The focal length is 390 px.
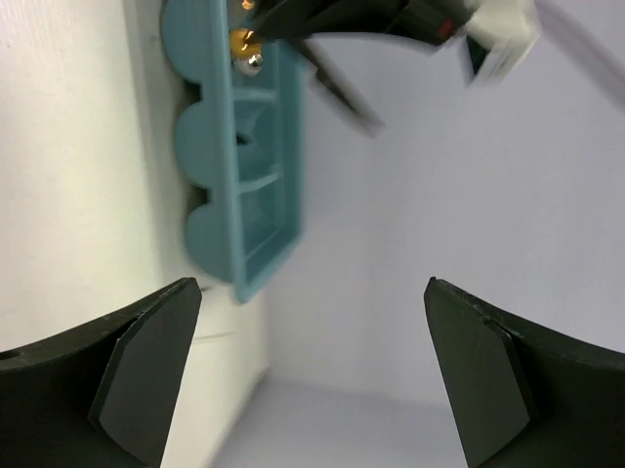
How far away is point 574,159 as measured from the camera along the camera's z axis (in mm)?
599

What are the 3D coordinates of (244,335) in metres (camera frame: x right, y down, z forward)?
(-0.121, 0.195, 0.725)

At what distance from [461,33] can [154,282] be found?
39.4 centimetres

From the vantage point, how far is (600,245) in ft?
2.059

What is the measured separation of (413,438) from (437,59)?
677 millimetres

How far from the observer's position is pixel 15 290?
286 millimetres

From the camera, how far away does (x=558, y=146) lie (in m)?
0.599

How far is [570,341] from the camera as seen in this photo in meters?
0.082

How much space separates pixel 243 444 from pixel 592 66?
0.851 meters

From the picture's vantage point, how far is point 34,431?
64 millimetres

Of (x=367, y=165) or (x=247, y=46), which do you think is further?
(x=367, y=165)

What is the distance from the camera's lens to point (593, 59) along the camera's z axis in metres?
0.555

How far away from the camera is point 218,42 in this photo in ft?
1.246

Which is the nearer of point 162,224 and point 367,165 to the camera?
point 162,224

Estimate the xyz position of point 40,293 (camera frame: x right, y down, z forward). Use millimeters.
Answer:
(-216, 50, 306)

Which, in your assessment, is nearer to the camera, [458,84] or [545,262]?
[458,84]

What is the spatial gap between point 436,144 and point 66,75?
52.9cm

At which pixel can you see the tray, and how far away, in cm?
[265,235], 67.0 cm
